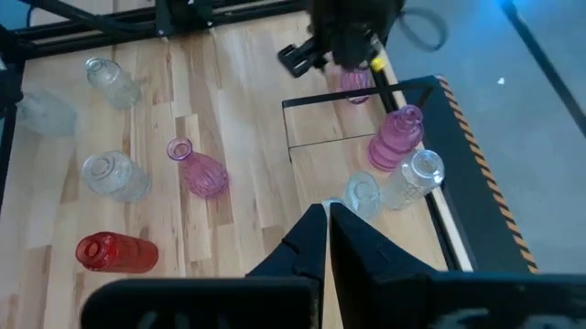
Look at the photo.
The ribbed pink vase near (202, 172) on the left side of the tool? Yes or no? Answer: yes
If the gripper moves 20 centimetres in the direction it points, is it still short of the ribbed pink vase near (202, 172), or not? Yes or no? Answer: yes
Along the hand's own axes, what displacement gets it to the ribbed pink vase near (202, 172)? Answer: 16.0 centimetres to the left, 11.8 centimetres down and 33.3 centimetres forward
